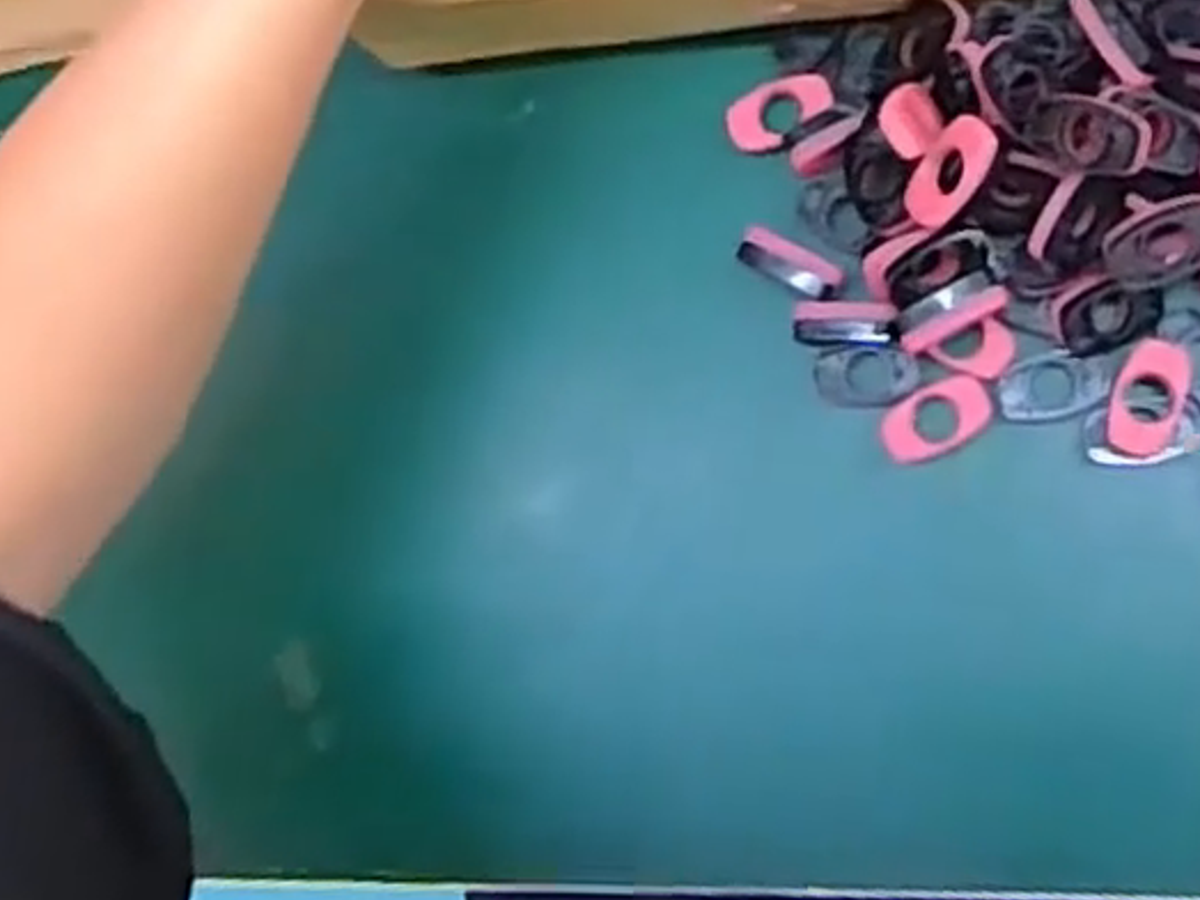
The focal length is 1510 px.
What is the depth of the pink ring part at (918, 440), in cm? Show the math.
Edges: (884, 448), (990, 392)
Real size ≈ 3.5 cm
Size in pixels = √((990 - 884)² + (448 - 392)²) = 120 px
Distance = focal length × real size / size in pixels = 1510 × 3.5 / 120 = 44.0 cm
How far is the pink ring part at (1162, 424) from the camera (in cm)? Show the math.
Edges: (1160, 339), (1135, 460)
Real size ≈ 3.5 cm
Size in pixels = √((1160 - 1135)² + (460 - 339)²) = 124 px
Distance = focal length × real size / size in pixels = 1510 × 3.5 / 124 = 42.6 cm
